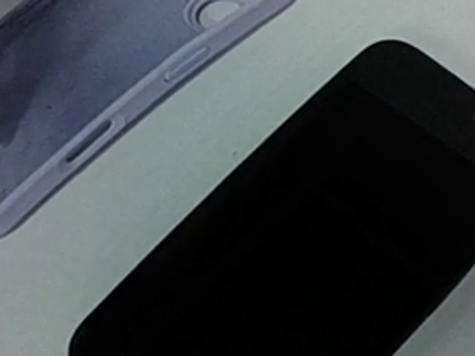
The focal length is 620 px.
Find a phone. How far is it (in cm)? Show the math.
Location: (256, 320)
Opposite edges: (223, 182), (392, 351)
Apparent span = sqrt((392 - 223)^2 + (351 - 182)^2) = 239 px
Actual span: about 7.1 cm
Distance = focal length * actual span / apparent span = 620 * 7.1 / 239 = 18.4 cm
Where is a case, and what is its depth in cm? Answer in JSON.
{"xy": [138, 15], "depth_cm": 21.5}
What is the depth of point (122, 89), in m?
0.205
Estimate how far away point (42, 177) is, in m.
0.197
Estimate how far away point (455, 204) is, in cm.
17.8
